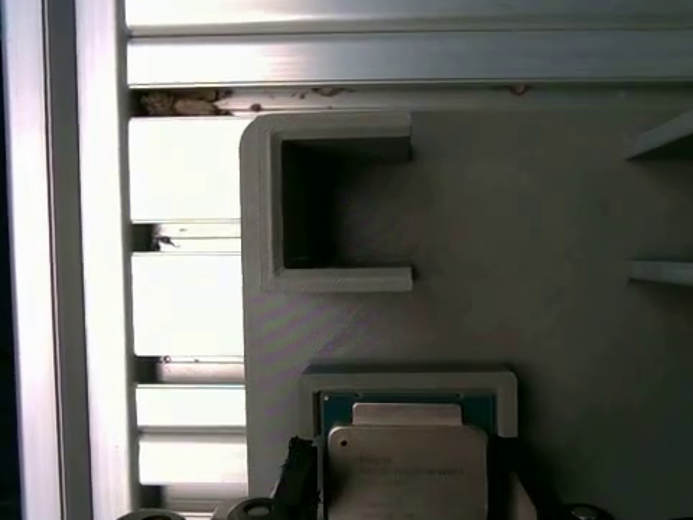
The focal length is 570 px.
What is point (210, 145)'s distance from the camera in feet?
0.56

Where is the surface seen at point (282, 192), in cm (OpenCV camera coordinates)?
(-1.4, -1.4, 12.5)

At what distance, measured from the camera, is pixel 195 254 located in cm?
17.3

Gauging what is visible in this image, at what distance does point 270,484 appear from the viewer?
16.4cm

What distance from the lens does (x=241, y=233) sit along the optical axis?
16.6cm

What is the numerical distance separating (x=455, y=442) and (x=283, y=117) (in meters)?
0.09

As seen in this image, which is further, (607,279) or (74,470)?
(74,470)

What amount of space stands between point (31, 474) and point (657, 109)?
0.698 feet

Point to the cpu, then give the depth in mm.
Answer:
[403, 496], 147 mm

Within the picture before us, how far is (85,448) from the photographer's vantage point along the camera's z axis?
7.01 inches

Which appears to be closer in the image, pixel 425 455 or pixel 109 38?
pixel 425 455

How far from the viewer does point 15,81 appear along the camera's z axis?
175mm

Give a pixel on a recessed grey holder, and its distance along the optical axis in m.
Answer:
(611, 395), 0.156 m

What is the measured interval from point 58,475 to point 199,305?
69mm

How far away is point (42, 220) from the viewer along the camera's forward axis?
0.574 ft

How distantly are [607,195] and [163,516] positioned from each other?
0.439ft

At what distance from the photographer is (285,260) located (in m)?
0.13

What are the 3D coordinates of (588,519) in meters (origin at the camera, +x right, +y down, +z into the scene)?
(0.046, 0.049, 0.104)
